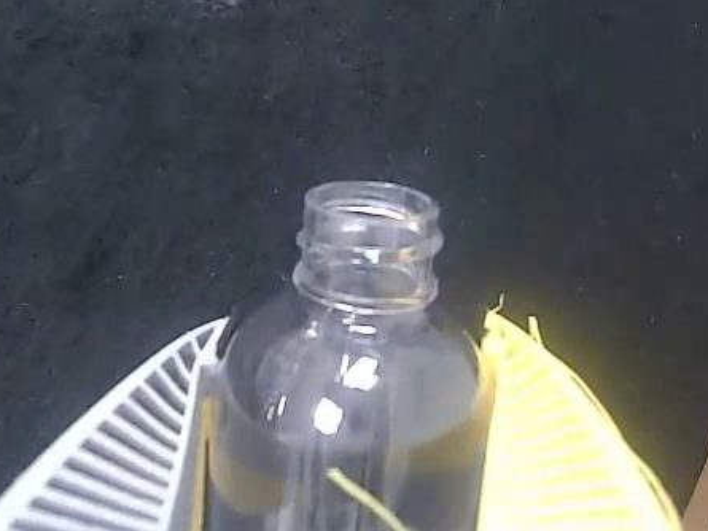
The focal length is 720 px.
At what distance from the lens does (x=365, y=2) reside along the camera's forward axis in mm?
226

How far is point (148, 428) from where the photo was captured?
103 mm

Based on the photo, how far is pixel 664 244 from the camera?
22.8 centimetres

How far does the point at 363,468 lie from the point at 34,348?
0.111 m

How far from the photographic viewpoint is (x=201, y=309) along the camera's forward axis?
0.188 m

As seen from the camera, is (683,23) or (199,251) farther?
(683,23)

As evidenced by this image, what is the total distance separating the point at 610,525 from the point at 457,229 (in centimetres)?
13.1

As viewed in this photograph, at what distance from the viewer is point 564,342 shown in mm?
211

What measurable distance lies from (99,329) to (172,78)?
7.3cm

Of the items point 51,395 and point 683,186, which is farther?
point 683,186

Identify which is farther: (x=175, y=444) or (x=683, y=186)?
(x=683, y=186)

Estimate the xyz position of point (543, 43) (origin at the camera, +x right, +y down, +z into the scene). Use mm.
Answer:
(63, -74, 240)

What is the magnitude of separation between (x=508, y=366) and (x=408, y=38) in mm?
139

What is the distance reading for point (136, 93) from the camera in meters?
0.199

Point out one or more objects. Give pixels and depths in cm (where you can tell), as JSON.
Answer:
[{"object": "clear bottle", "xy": [368, 253]}, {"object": "black tabletop", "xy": [91, 61], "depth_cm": 19.9}]

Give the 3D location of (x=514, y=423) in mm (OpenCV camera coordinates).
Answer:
(23, 23, 107)

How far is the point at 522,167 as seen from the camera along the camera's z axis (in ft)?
0.735

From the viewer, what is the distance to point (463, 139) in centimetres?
22.1
